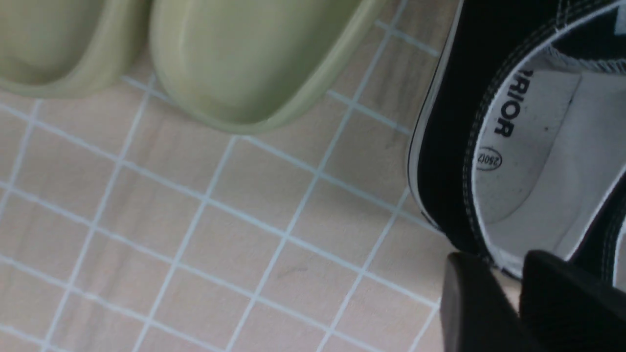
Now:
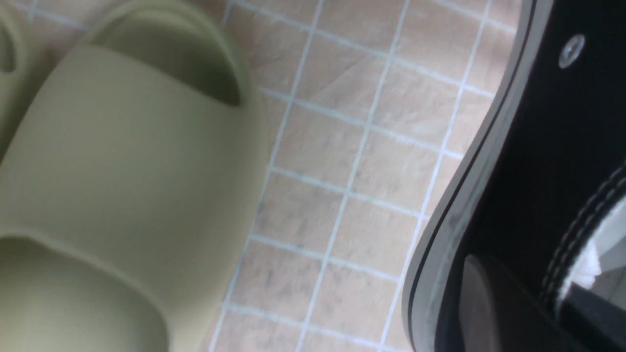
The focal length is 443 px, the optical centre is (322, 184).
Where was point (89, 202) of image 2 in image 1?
out of view
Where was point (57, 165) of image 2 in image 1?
out of view
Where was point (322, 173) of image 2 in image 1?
out of view
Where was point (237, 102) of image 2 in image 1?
out of view
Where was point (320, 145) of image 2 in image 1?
out of view
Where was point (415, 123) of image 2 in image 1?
out of view
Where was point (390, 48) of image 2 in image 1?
out of view
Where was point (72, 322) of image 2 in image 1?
out of view
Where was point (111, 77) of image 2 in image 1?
out of view
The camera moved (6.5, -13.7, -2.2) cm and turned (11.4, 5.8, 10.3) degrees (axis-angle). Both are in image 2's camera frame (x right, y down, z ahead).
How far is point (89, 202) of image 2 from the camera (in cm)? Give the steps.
Same point in image 1: out of view, so can't triangulate
Estimated depth ≈ 16.9 cm
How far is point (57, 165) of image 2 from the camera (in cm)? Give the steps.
Same point in image 1: out of view, so can't triangulate
Estimated depth ≈ 17.0 cm
